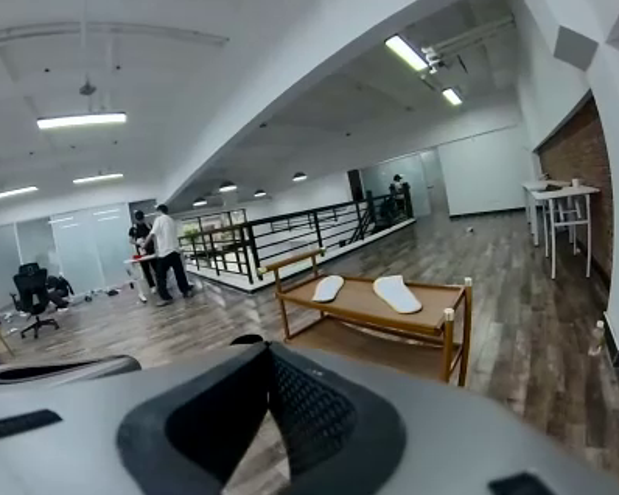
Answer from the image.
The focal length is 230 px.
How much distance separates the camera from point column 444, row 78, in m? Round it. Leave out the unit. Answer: 3.35
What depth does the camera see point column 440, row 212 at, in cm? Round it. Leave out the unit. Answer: 574
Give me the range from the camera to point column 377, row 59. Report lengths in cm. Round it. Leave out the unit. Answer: 327
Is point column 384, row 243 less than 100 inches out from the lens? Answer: No.
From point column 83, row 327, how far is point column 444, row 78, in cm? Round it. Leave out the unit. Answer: 708
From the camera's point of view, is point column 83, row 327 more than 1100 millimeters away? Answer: Yes.
